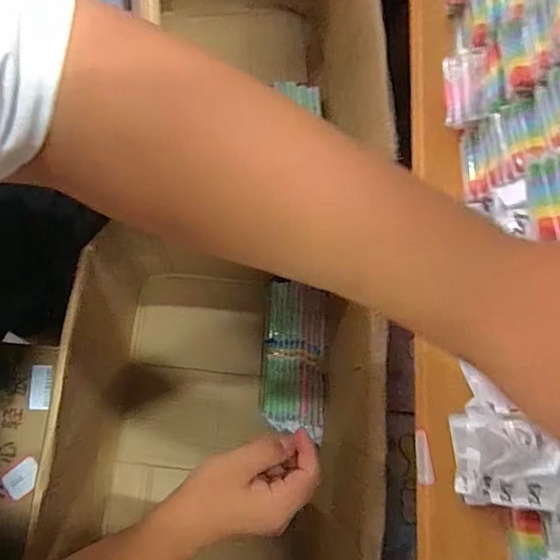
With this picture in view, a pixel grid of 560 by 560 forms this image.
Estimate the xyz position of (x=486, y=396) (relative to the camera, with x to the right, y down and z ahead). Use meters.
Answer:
(0.169, 0.099, 0.447)

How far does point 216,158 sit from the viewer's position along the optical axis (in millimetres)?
208

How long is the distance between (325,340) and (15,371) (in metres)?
0.467

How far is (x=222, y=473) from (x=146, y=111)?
1.030 feet

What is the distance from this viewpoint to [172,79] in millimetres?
207

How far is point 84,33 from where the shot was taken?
207 millimetres

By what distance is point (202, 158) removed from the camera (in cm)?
21.2

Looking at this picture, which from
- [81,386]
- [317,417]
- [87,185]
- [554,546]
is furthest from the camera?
[317,417]

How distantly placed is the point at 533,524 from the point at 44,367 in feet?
1.711

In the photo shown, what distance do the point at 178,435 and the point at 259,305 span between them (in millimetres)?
263

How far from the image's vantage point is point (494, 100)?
44.1 cm

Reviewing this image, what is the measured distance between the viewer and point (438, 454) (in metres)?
0.449

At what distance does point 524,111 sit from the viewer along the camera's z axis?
420mm

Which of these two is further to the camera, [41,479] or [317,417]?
[317,417]

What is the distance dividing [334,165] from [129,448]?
73.5cm

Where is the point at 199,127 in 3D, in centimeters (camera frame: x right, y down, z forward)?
(-3.6, -6.4, 20.5)

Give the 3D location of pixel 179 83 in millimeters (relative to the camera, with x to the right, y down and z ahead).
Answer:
(-44, -84, 206)

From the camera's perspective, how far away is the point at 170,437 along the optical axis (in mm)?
812

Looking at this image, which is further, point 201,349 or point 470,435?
point 201,349

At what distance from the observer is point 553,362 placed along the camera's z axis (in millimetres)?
175

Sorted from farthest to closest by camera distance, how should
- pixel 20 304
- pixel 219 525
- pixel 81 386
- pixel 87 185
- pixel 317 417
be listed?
pixel 317 417 > pixel 81 386 > pixel 20 304 > pixel 219 525 > pixel 87 185

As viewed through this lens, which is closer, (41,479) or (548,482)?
(548,482)

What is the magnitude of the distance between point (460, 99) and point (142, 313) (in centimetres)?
59.6
